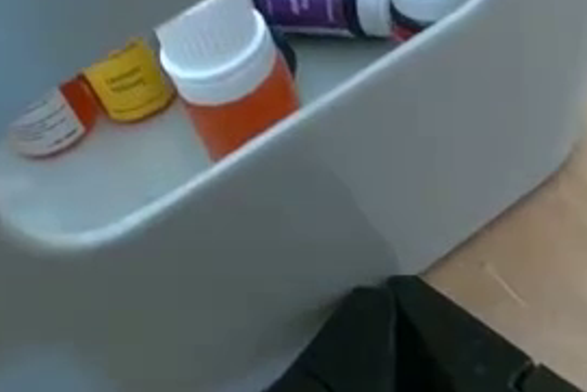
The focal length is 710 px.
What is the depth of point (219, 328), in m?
0.095
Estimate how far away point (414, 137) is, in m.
0.091
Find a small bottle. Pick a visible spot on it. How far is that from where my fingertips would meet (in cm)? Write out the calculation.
Where the fingertips would meet: at (387, 303), depth ≈ 10.9 cm
Small bottle: at (222, 61), depth ≈ 11.4 cm
Ahead = object depth - fingertip depth = 11.4 - 10.9 = 0.5 cm
Right of the fingertips ≈ -2.6 cm
Down from the fingertips ≈ -3.8 cm
Straight-line distance = sqrt(ahead^2 + right^2 + down^2) = sqrt(0.5^2 + (-2.6)^2 + (-3.8)^2) = 4.6 cm
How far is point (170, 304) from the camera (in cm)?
8.6
